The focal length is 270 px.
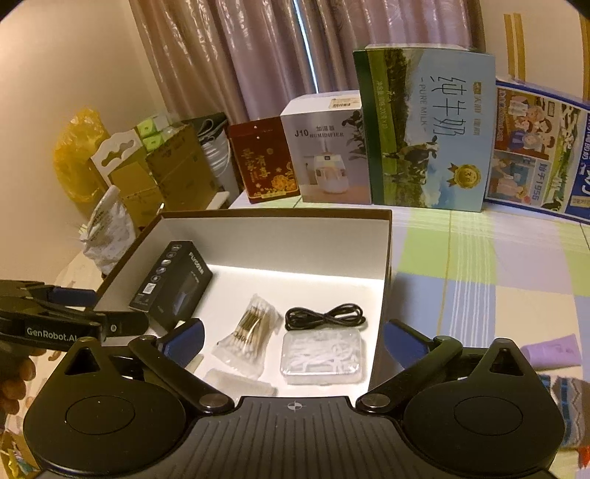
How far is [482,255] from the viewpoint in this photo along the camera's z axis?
33.9cm

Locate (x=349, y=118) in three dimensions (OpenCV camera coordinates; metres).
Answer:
(0.080, -0.202, 0.372)

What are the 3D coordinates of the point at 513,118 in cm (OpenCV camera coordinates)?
(33.9, -21.1, 28.6)

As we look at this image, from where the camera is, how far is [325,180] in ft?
1.544

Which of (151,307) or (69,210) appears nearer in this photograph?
(151,307)

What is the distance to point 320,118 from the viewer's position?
15.24 inches

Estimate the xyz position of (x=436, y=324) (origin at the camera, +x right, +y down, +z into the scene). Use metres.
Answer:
(0.167, 0.083, 0.290)

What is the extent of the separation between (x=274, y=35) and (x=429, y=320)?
1354 millimetres

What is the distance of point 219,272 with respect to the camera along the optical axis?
435 mm

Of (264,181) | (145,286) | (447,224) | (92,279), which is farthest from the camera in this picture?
(92,279)

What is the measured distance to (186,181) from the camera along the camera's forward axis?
1.132 meters

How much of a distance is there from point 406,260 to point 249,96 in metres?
1.325

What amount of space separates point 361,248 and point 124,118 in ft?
5.672

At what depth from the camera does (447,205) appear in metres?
0.414

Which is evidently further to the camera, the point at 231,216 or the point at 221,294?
the point at 221,294

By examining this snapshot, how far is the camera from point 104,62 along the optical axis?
1.038 m

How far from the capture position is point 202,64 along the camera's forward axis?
123.8 centimetres

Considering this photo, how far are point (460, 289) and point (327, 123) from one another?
308mm

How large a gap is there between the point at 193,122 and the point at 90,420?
1.644 meters

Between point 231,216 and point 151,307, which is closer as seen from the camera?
point 151,307

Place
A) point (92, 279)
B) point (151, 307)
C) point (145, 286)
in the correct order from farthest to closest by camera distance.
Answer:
point (92, 279) > point (145, 286) > point (151, 307)

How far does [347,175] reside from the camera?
447mm

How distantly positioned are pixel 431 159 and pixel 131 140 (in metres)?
1.413
